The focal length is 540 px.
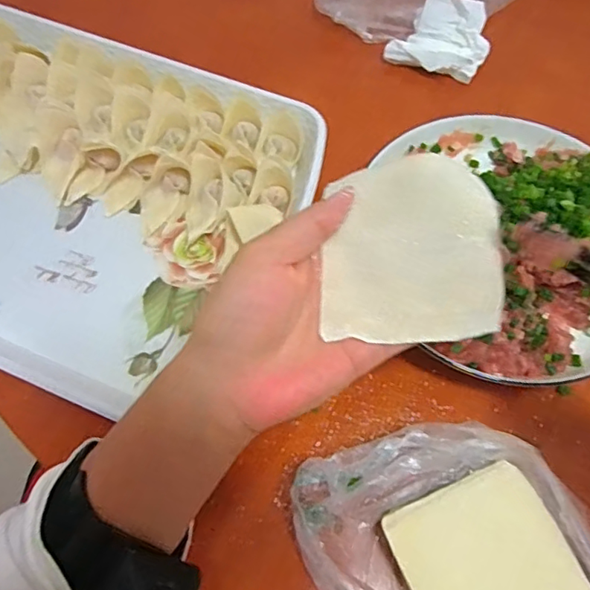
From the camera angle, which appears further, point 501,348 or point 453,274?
point 501,348

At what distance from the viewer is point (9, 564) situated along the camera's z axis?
0.25 metres

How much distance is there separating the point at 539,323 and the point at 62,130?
1.102 ft

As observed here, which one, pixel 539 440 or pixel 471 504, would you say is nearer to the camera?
pixel 471 504

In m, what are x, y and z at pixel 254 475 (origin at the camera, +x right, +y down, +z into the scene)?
(-0.023, 0.103, 0.313)

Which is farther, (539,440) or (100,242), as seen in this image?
(100,242)

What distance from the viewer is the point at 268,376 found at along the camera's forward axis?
238 millimetres

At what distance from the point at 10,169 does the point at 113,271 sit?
4.55 inches

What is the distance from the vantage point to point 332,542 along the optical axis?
0.28m

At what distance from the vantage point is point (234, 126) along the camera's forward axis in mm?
394

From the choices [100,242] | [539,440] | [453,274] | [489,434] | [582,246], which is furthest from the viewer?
[100,242]

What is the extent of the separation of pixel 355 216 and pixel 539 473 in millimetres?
165

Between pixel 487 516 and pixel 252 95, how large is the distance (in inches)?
12.06

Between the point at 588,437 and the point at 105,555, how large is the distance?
0.27 metres

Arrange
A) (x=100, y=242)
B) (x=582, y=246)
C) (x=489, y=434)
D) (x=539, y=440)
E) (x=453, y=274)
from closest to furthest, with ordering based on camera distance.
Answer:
(x=582, y=246) → (x=453, y=274) → (x=489, y=434) → (x=539, y=440) → (x=100, y=242)

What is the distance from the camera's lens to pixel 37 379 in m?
0.34

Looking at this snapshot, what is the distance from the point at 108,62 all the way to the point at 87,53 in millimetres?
15

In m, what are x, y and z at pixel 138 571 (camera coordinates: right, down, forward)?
(-0.064, 0.113, 0.225)

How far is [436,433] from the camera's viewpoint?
286mm

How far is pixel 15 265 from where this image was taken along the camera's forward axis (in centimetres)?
35.9

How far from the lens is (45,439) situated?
0.33 meters

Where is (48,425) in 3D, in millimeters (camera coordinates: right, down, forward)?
(-148, 78, 328)

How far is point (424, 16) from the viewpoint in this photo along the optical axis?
0.45 m
